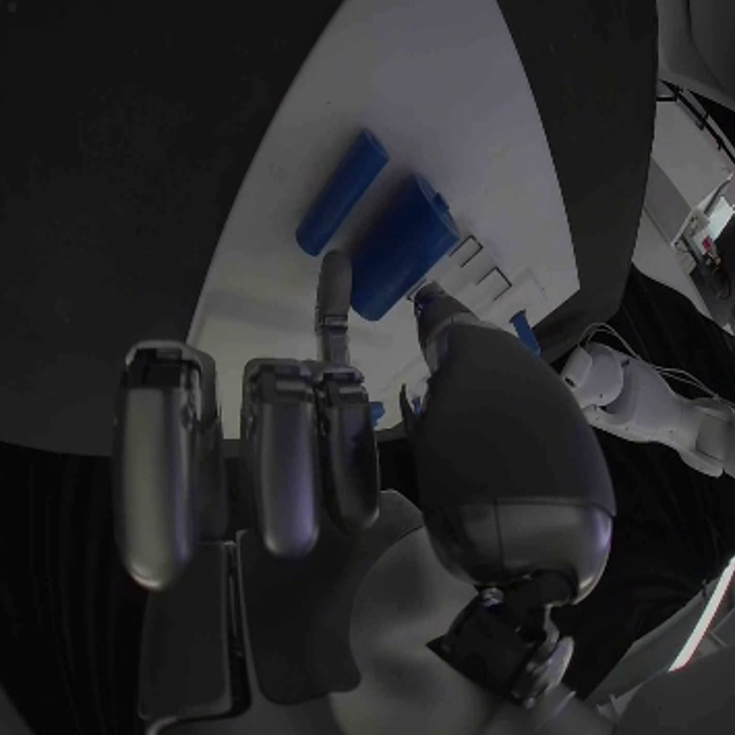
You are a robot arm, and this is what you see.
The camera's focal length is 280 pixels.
- Estimate how far from the lens the point at <305, 71> is. Tell me briefly.
- 7.3 cm.
- What distance is the point at <371, 228> from the camera at? Tell me briefly.
- The camera is 14.0 cm from the point at <371, 228>.
- How far is the point at <437, 50> located from the point at <371, 228>? Tell me briefly.
- Just about 7.8 cm.
- Camera-to-point at <295, 121> range? Tell me briefly.
- It's 8.6 cm away.
- How far apart are the point at <334, 170> and the point at <305, 71> in real space, point to point? Tell me briefly.
- About 3.8 cm, straight-line.
- How far would I have to move to get from the point at <295, 121> to the point at <214, 259> in a straight line? Tell me briefly.
- Straight line: 7.0 cm.
